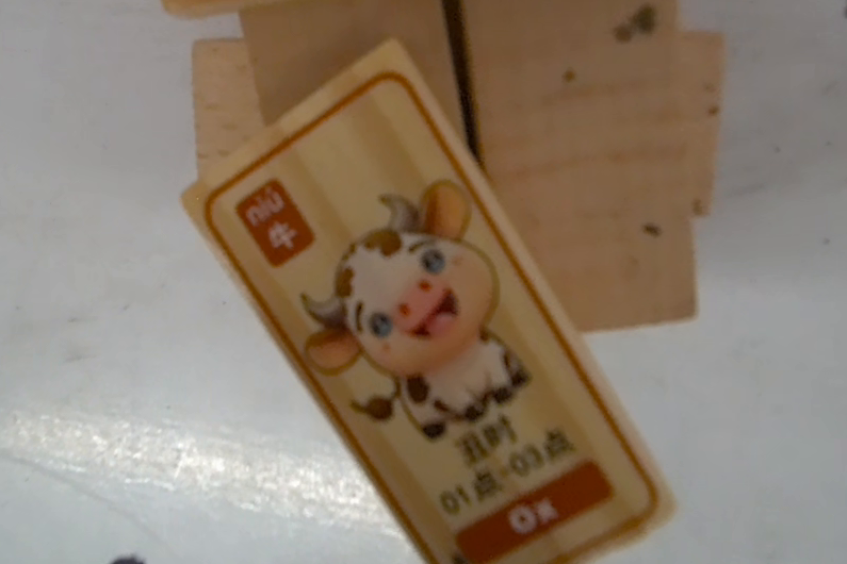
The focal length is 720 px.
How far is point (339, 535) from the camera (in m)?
0.153
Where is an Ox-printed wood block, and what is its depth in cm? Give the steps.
Pixel: (353, 222)
Endpoints: (320, 404), (539, 272)
Size in pixels = √((539 − 320)² + (404 − 272)²) = 256 px
True size ≈ 2.9 cm
Depth = focal length × true size ÷ size in pixels = 720 × 2.9 ÷ 256 = 8.2 cm
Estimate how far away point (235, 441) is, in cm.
15.1
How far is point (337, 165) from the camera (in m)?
0.077
